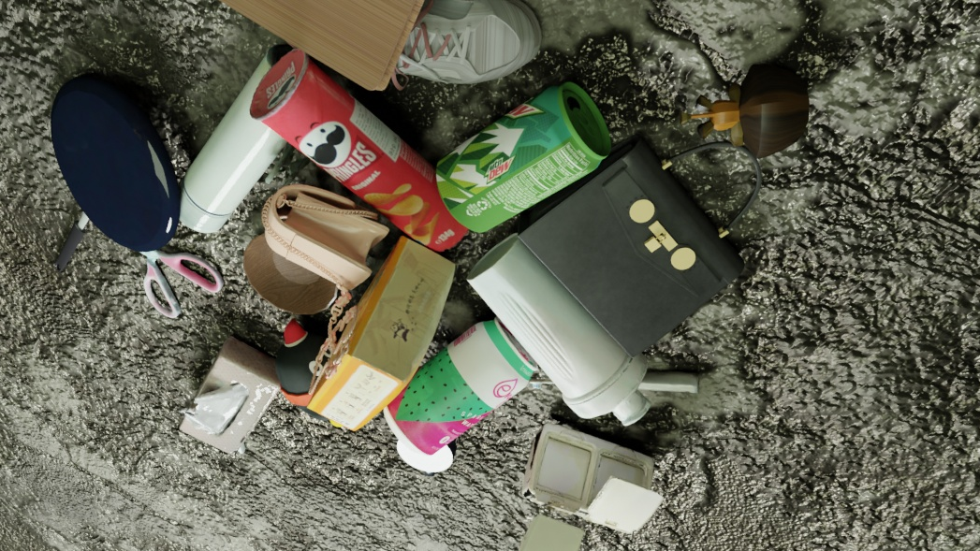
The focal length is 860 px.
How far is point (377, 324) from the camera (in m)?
0.87
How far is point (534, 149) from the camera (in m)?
0.74
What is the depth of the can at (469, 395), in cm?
96.1
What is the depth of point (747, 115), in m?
0.68
